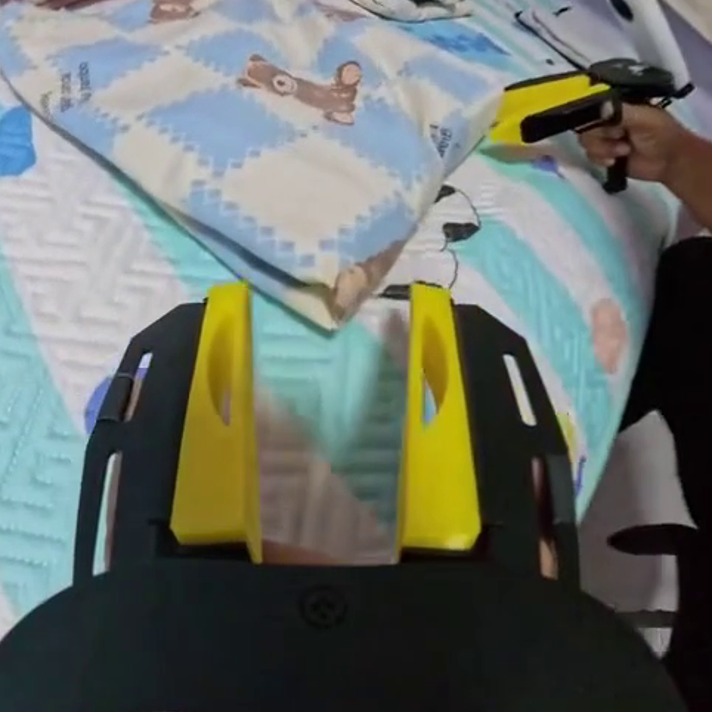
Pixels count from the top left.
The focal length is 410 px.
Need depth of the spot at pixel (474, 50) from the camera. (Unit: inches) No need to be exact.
17 inches

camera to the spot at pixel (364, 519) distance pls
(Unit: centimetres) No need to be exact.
15 centimetres

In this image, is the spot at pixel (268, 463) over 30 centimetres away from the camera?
nope

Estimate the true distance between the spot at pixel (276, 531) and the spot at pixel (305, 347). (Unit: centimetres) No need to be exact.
7 centimetres

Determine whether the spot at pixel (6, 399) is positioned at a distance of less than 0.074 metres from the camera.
nope

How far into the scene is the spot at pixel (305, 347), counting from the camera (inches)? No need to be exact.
7 inches

